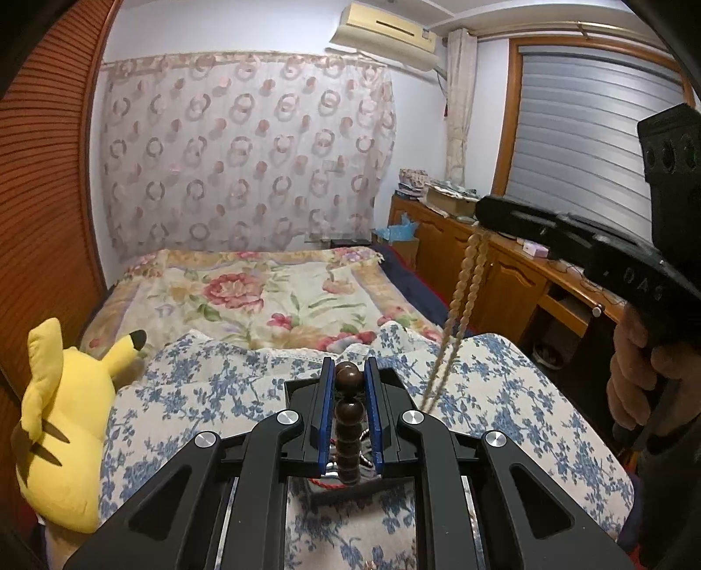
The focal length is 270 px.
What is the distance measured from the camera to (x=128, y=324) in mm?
666

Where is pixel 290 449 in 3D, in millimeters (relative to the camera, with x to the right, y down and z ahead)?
(-18, 45, 70)

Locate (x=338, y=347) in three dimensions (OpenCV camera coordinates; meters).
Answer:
(-0.035, 0.146, 0.790)

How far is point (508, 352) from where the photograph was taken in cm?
44.5

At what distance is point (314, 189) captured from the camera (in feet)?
6.400

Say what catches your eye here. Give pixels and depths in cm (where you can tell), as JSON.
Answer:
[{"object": "yellow plush toy", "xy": [61, 417]}, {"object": "wooden cabinet", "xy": [460, 246]}, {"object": "long tan bead necklace", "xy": [460, 298]}, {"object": "black tray", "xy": [313, 493], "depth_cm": 17.2}, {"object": "blue floral cloth", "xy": [504, 395], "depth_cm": 35.3}]

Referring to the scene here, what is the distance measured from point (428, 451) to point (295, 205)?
2091 millimetres

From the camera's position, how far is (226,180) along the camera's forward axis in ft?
5.421

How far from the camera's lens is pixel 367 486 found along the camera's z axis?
0.193 meters

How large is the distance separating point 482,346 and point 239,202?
1.872 meters

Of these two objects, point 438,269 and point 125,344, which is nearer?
point 125,344

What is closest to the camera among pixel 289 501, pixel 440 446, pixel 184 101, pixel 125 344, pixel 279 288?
pixel 440 446

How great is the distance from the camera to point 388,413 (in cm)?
8.5

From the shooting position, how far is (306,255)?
4.582 feet

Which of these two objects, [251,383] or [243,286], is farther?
[243,286]

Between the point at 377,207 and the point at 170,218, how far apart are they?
1.699 meters

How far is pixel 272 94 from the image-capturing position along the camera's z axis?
56.89 inches

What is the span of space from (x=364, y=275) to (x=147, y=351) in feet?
3.188
